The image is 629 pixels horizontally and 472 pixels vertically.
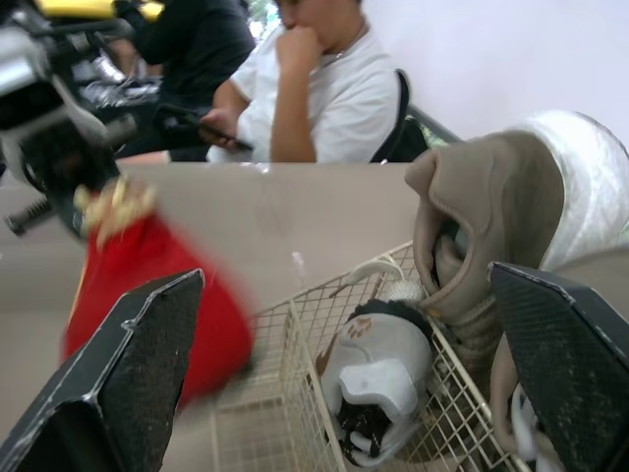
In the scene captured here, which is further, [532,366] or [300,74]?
[300,74]

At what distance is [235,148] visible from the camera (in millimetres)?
923

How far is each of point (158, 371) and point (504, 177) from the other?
18.9 cm

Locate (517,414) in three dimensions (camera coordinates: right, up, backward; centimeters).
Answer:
(9.4, -8.2, -17.7)

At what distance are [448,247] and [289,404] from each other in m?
0.223

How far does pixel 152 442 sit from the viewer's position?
69mm

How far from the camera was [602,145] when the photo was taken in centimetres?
20.9

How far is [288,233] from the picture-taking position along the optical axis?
561mm

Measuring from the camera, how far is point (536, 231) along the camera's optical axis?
203 mm

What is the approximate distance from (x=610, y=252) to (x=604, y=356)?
5.47 inches

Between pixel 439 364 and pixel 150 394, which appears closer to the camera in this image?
pixel 150 394

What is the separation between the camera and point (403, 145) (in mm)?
819

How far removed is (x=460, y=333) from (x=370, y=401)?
63 millimetres

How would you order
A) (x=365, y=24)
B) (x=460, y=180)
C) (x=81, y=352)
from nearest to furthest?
(x=81, y=352)
(x=460, y=180)
(x=365, y=24)

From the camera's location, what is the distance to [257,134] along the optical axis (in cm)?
93.0

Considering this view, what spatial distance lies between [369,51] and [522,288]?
855 mm

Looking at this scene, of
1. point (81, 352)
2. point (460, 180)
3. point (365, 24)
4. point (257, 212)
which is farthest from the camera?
point (365, 24)

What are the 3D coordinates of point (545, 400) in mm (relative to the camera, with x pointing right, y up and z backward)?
(48, -33, -78)

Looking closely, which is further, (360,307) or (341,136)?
(341,136)

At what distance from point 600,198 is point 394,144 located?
25.06 inches

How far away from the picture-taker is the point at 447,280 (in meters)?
0.227

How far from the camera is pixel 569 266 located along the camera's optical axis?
203 millimetres

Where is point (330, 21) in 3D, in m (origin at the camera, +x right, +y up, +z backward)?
(0.034, 0.465, -0.817)
